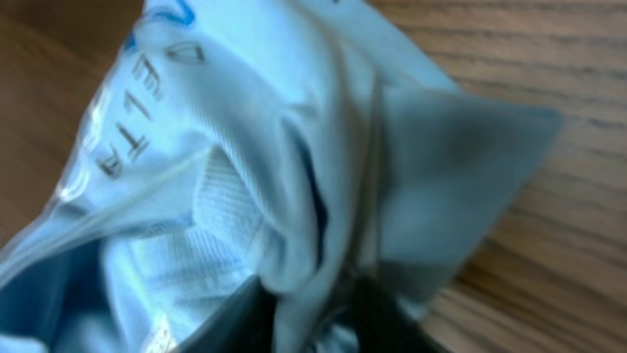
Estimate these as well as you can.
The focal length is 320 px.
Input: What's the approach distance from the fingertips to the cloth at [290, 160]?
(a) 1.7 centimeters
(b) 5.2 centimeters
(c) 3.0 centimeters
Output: a
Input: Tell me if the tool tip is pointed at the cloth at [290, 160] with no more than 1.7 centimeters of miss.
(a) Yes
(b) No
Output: b
